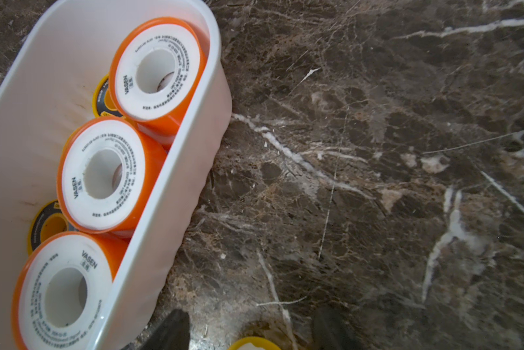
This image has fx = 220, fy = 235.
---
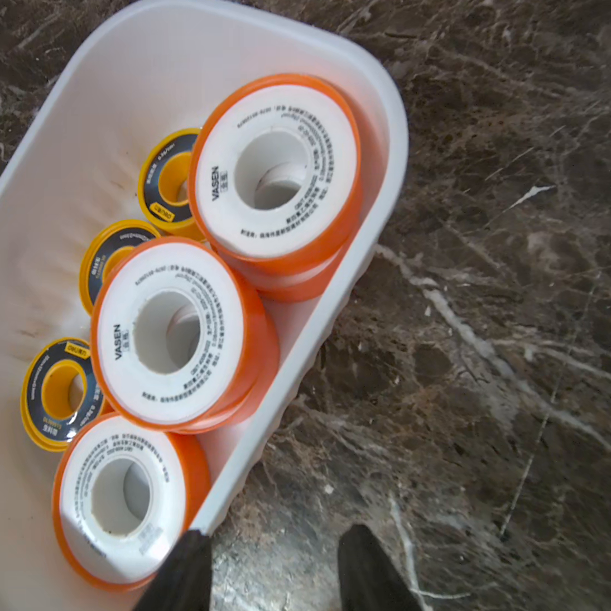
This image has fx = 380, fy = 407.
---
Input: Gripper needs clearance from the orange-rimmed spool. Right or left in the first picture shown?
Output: right
